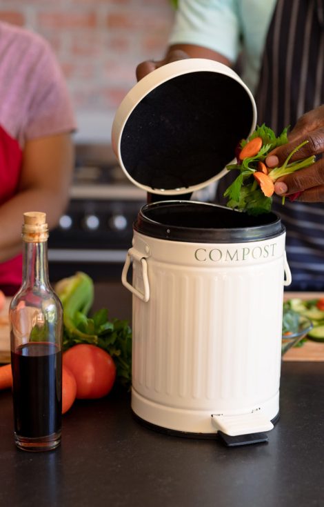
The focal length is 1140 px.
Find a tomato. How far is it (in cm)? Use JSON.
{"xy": [90, 370], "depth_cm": 133.8}
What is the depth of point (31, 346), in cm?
122.4
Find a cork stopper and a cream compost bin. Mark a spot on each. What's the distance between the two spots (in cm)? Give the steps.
Cork stopper: pixel (35, 227), depth ≈ 117.3 cm
Cream compost bin: pixel (198, 260), depth ≈ 121.9 cm
Difference in the image plane ≈ 17.3 cm
Depth difference = 121.9 - 117.3 = 4.6 cm
Distance = √(difference in the image plane² + depth difference²) = √(17.3² + 4.6²) = 17.9 cm
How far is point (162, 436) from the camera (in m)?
1.28
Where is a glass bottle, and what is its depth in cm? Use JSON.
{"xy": [36, 346], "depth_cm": 122.4}
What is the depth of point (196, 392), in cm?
126.3
